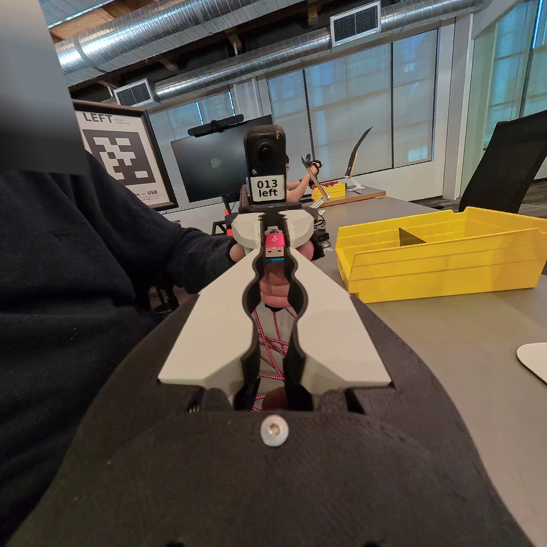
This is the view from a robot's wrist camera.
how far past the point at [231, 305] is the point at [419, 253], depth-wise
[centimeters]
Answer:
26.5 centimeters
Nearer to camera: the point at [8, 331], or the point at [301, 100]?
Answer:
the point at [8, 331]
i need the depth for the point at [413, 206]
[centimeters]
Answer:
118.8 centimeters
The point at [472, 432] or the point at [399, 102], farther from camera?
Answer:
the point at [399, 102]
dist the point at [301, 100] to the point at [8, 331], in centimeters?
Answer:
548.8 centimeters
